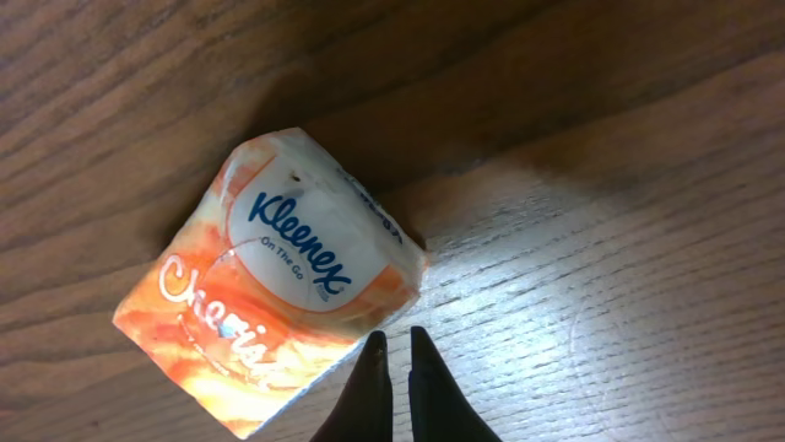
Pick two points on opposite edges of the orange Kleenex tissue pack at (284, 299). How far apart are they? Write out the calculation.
Real span ≈ 5.2 cm
Endpoints: (194, 212), (346, 358)
Apparent span = √((346 − 194)² + (358 − 212)²) = 211 px
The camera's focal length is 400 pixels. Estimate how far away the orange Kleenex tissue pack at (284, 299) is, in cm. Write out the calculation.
Depth = focal length × real span / apparent span = 400 × 5.2 / 211 = 9.9 cm
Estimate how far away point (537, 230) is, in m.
0.108
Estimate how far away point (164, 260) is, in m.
0.103
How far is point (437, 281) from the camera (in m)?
0.118
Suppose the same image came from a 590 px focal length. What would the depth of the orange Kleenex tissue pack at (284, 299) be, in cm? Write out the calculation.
Depth = focal length × real span / apparent span = 590 × 5.2 / 211 = 14.5 cm
